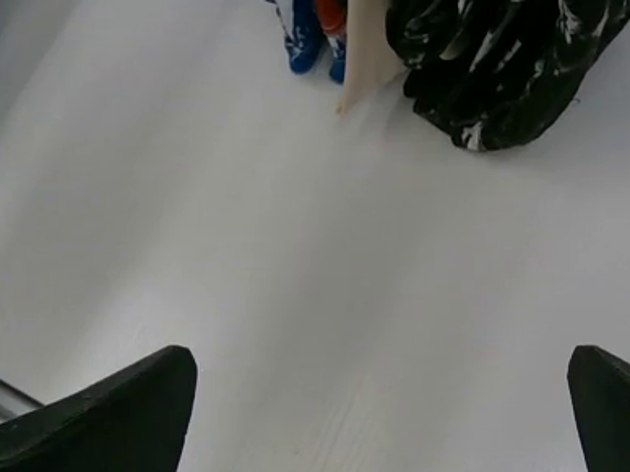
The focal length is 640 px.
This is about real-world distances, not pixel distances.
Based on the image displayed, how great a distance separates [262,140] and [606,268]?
0.979 ft

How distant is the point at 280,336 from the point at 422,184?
0.541 feet

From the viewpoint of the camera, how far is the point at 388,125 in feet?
1.750

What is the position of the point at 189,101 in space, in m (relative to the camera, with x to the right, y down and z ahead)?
(-0.108, -0.117, 0.582)

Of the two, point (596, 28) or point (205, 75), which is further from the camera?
point (205, 75)

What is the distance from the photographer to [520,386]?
438 mm

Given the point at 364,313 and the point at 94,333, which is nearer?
the point at 364,313

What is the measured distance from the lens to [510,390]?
0.439 metres

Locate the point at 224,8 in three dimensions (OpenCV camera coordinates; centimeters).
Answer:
(-8.1, -20.8, 61.0)

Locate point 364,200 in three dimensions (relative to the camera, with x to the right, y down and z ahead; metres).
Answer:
(0.041, -0.028, 0.514)

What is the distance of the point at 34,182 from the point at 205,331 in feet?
0.701

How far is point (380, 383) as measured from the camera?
461 mm

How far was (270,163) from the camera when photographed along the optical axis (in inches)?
21.41

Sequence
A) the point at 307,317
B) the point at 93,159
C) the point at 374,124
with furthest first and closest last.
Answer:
1. the point at 93,159
2. the point at 374,124
3. the point at 307,317

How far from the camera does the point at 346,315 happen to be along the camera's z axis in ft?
1.590

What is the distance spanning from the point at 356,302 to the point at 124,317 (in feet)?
0.611

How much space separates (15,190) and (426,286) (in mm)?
367

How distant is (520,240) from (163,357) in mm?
389

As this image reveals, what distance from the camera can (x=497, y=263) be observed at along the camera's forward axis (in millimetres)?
473

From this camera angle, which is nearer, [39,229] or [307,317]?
[307,317]

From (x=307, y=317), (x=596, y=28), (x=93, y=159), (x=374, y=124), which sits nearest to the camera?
(x=596, y=28)

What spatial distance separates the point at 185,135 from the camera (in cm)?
57.1

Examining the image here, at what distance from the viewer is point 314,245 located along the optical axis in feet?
1.673
